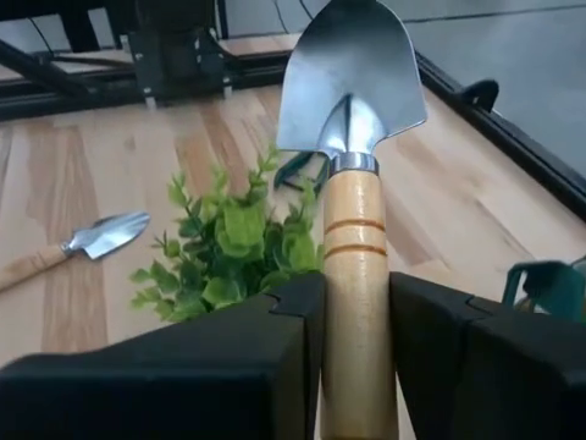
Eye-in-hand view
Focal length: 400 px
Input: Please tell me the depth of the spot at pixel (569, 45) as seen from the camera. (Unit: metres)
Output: Roughly 3.06m.
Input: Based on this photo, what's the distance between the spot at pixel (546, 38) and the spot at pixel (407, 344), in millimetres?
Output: Roughly 4009mm.
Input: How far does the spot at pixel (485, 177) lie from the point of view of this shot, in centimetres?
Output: Roughly 47cm.
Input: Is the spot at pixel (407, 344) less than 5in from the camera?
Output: Yes.
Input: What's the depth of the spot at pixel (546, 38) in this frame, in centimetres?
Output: Roughly 315cm.
